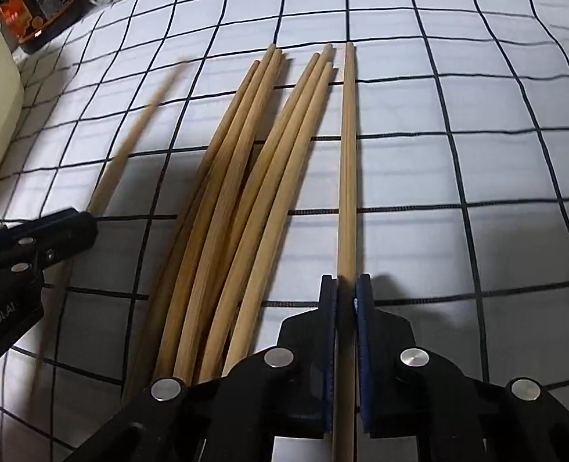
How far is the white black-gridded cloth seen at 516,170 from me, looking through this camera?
Looks like 13.2 centimetres.
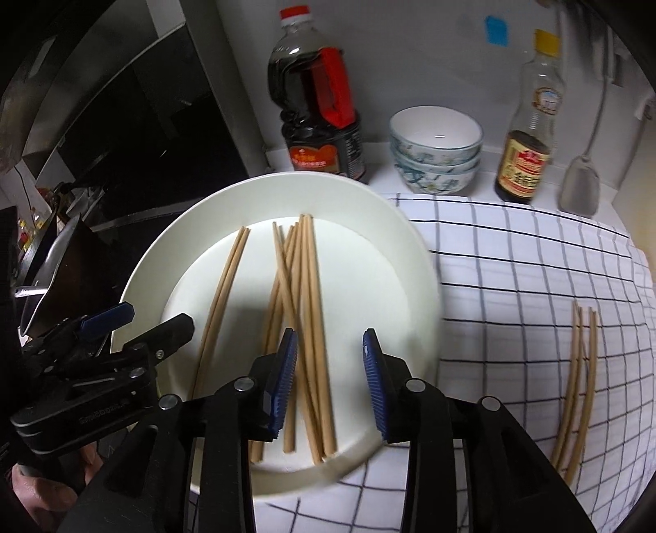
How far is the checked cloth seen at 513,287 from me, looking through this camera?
Looks like 21.8 centimetres.
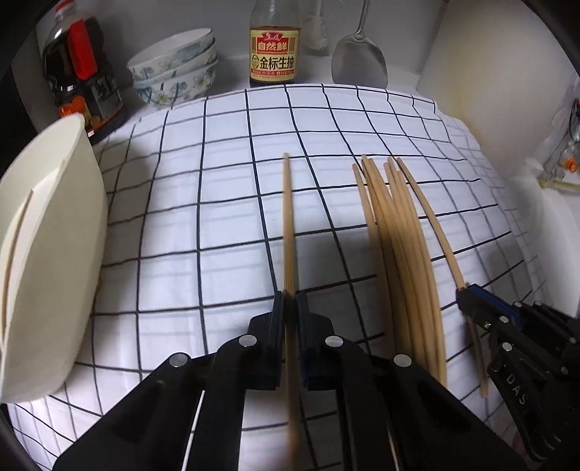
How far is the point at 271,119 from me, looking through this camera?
Looks like 20.8 centimetres.
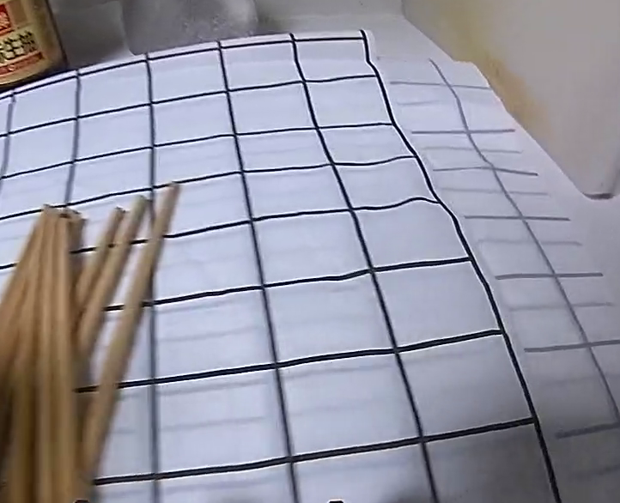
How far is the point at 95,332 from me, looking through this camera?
Looks like 20.3 centimetres.
